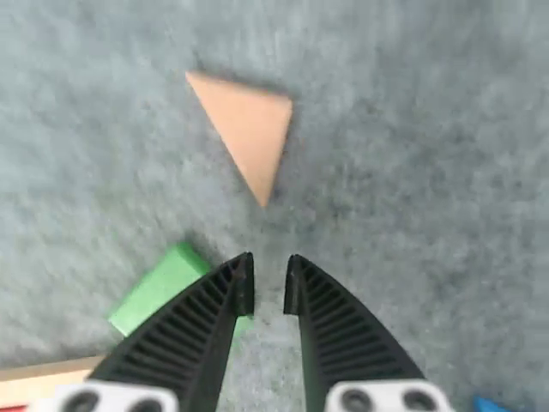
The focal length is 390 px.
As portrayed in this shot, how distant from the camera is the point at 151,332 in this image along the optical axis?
0.091 metres

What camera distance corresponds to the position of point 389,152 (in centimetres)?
12.8

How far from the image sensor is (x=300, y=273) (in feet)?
0.369

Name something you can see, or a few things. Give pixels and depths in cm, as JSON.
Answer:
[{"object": "tan triangle", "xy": [247, 124], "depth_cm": 12.7}]

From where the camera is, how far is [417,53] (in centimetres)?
12.3

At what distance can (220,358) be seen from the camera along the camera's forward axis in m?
0.101

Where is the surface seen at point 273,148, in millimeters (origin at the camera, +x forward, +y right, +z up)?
(128, 1, 17)

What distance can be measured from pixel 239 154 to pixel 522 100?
0.091m

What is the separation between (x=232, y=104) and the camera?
126 millimetres

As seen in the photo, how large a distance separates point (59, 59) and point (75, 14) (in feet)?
0.051

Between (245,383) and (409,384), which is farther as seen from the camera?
(245,383)

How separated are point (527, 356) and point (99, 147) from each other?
164 millimetres

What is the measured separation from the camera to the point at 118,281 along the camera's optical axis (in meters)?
0.140

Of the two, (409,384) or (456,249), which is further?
(456,249)

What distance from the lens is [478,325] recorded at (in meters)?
0.134

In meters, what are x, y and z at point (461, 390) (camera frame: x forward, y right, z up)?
(0.137, 0.067, -0.066)

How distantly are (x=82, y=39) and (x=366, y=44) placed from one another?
9.3 cm
